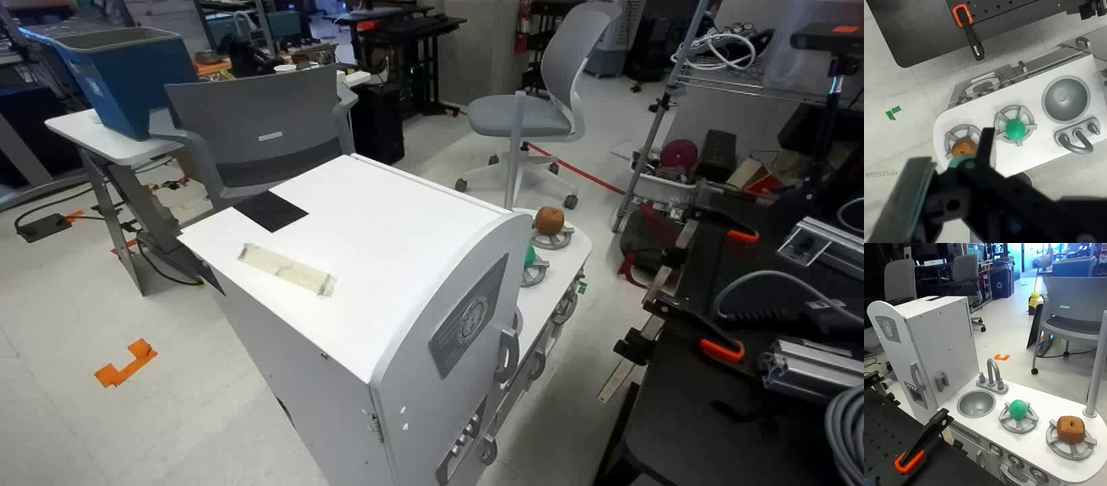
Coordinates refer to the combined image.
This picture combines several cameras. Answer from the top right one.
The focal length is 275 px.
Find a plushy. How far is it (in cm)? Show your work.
Position in the image: (1016, 129)
Edge pixels: (1014, 118), (1017, 141)
Size in the image = √((1017 - 1014)² + (141 - 118)²) = 23 px
Real size ≈ 7.3 cm
Distance from the camera = focal length · real size / size in the image = 275 · 7.3 / 23 = 87.3 cm
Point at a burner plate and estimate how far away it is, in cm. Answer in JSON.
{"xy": [1031, 126], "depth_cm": 89.5}
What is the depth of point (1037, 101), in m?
0.886
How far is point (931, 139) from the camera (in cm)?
133.3
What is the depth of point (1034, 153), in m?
0.944
